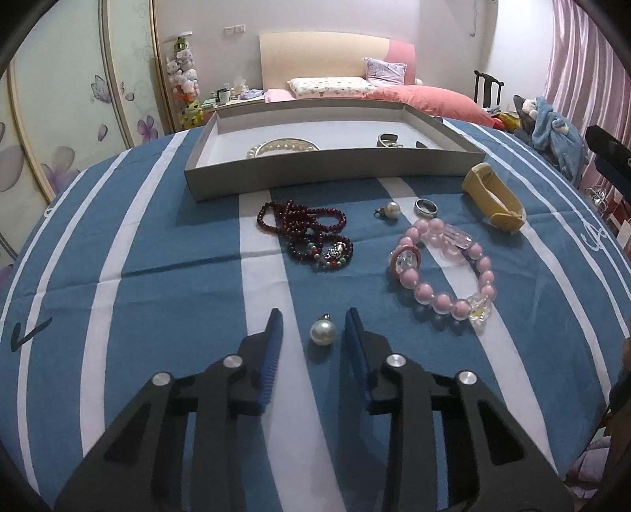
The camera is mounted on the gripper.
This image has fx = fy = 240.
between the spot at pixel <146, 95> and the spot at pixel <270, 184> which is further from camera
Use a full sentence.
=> In this photo, of the spot at pixel <146, 95> and the spot at pixel <270, 184>, the more distant one is the spot at pixel <146, 95>.
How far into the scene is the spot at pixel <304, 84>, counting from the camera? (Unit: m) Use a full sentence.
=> The distance between the lens and the spot at pixel <304, 84> is 1.475 m.
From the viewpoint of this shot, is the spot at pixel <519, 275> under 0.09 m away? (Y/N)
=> N
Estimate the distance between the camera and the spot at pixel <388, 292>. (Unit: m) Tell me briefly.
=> The spot at pixel <388, 292> sits 0.141 m from the camera.
